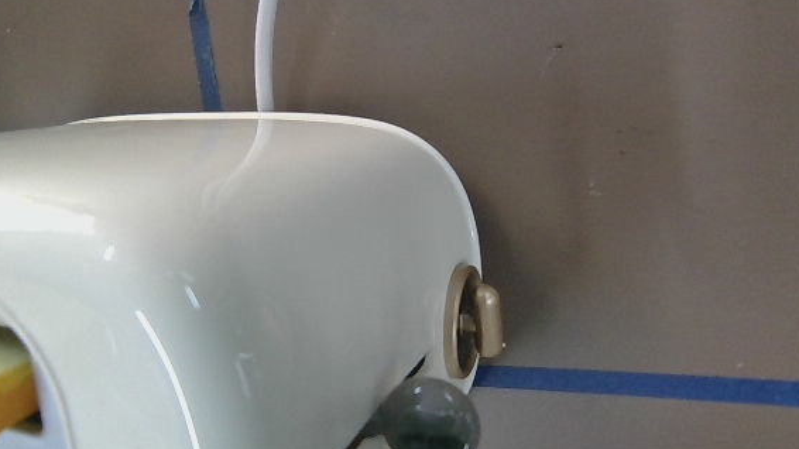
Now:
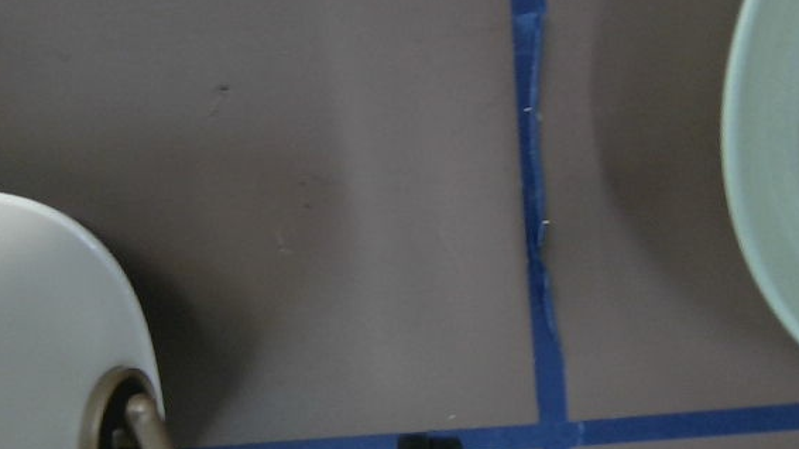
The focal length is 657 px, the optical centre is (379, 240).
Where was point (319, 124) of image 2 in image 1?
[646, 79]
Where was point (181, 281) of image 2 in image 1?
[497, 214]
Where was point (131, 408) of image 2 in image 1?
[480, 294]
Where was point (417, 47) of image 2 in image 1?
[751, 8]
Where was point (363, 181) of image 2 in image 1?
[681, 131]
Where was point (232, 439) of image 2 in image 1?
[520, 362]
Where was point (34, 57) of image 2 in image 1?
[404, 19]
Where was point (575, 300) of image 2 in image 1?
out of view
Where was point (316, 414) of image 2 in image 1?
[604, 347]
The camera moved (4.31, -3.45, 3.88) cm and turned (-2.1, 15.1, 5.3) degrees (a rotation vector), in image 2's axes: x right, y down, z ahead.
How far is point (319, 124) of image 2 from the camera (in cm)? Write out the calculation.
Match in image 1: (646, 79)
Lens distortion: small
With the camera's turn undone = (646, 79) rotated by (2.1, -15.1, -5.3) degrees = (446, 49)
Shift in x = 446 - 319 = 127 px
Pixels from centre = 446 - 379 = 67 px
Depth = (focal length × move right - pixels from centre × move ahead) / shift = (657 × 4.31 - 67 × 3.88) / 127 = (2831.67 - 259.96) / 127 = 2571.71 / 127 = 20.2 cm
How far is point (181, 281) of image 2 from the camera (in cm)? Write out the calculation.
Match in image 1: (497, 214)
Lens distortion: small
With the camera's turn undone = (497, 214) rotated by (2.1, -15.1, -5.3) degrees = (319, 187)
Shift in x = 319 - 181 = 138 px
Pixels from centre = 319 - 379 = -60 px
Depth = (focal length × move right - pixels from centre × move ahead) / shift = (657 × 4.31 - (-60) × 3.88) / 138 = (2831.67 - (-232.8)) / 138 = 3064.47 / 138 = 22.2 cm
